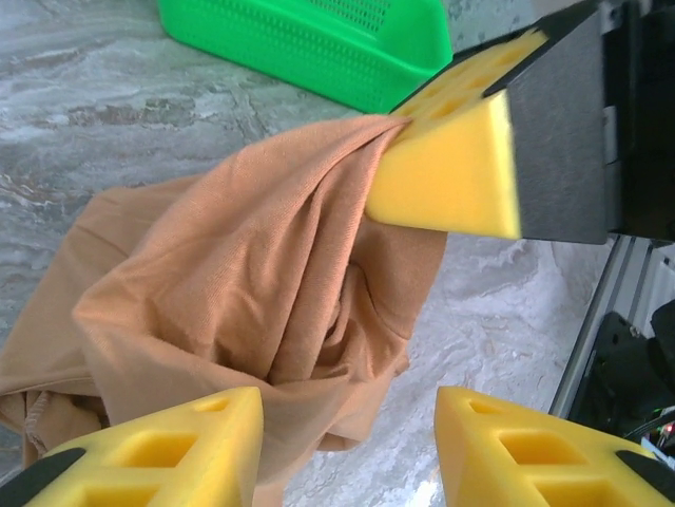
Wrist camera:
Up or down, going by the wrist camera, to point the end effector at the basket seen at (316, 42)?
Up

How far am I from the shirt seen at (232, 276), measured at the fingertips? Measure in inches. A rough figure will do. Spell it out.
Two inches

Along the tool's pointing axis, how far past the tip is the basket seen at (316, 42)? Measure in inches. A rough figure will do. Spell it out.
Seventeen inches

need to line the fingers up with the basket seen at (316, 42), which way, left or right?
Left

